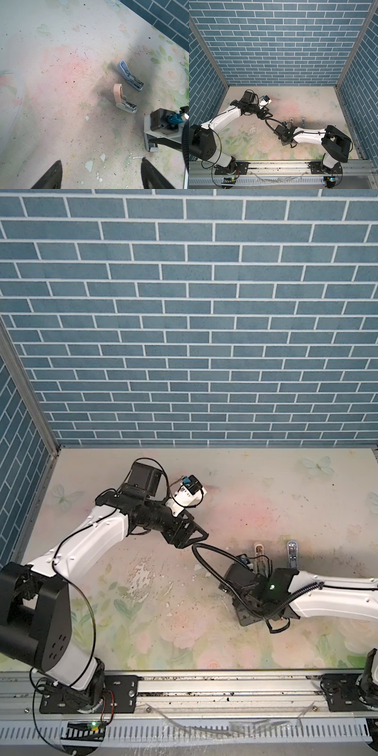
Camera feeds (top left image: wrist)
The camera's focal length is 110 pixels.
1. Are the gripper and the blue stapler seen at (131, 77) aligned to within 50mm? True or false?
False.
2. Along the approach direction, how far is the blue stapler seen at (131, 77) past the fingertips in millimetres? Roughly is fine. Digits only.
274
